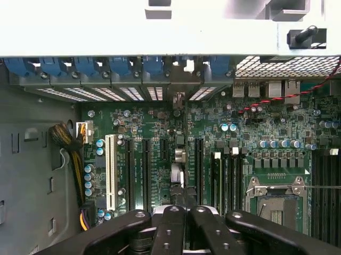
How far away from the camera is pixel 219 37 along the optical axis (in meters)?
0.098

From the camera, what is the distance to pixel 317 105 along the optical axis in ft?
0.830

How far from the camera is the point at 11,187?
0.462 ft

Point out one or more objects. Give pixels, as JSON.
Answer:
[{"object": "gpu", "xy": [178, 183]}]

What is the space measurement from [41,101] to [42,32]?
0.097m

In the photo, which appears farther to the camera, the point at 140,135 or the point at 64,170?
the point at 140,135

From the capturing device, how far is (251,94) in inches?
9.20

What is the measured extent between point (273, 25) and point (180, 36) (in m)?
0.044

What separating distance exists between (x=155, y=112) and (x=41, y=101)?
115 mm

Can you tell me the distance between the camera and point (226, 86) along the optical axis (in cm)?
15.2

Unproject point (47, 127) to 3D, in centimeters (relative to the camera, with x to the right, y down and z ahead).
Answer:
(-10.9, -0.3, 18.4)

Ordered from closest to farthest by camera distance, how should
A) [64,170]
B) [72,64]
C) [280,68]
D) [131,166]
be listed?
[72,64] → [280,68] → [64,170] → [131,166]

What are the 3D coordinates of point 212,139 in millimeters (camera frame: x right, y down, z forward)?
(50, 11, 249)

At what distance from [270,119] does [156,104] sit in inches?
5.42

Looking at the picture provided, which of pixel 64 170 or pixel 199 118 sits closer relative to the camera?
pixel 64 170

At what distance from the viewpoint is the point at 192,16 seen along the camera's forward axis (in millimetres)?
260

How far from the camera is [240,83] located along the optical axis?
0.231 metres

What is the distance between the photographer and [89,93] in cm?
17.5
